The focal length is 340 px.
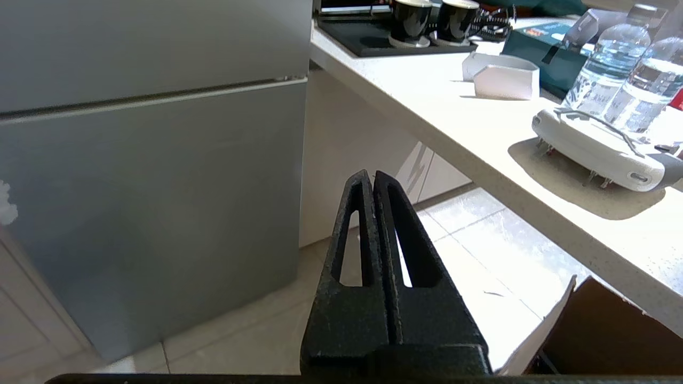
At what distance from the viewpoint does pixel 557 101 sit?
72.9 cm

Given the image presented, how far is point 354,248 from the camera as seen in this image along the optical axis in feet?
4.586

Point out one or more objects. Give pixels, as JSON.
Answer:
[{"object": "bench", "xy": [480, 138]}]
